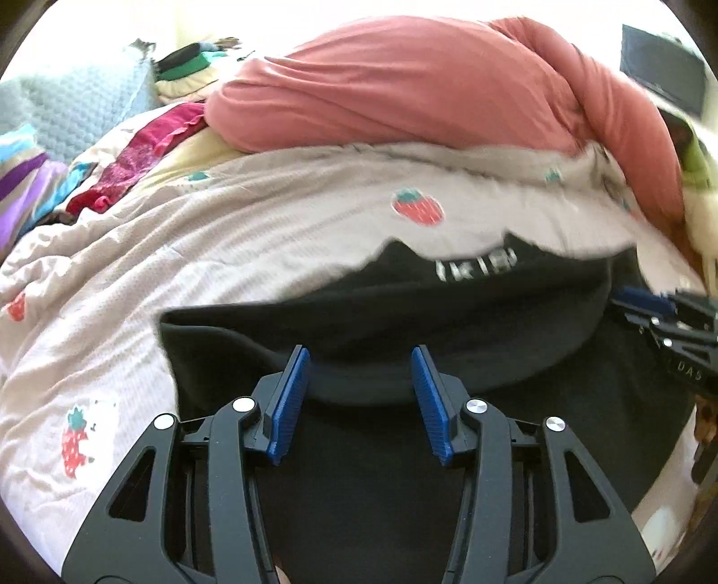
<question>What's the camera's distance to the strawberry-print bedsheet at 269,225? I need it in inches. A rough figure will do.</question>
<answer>Approx. 11 inches.</answer>
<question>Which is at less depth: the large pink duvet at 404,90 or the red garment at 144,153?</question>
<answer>The large pink duvet.</answer>
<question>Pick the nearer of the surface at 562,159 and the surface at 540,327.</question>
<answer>The surface at 540,327.</answer>
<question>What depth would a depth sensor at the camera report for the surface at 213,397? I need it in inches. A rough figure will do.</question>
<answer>Approx. 5 inches.</answer>
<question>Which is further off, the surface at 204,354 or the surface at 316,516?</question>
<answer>The surface at 204,354.</answer>
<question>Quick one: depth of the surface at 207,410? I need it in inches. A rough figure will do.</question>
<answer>Approx. 5 inches.</answer>
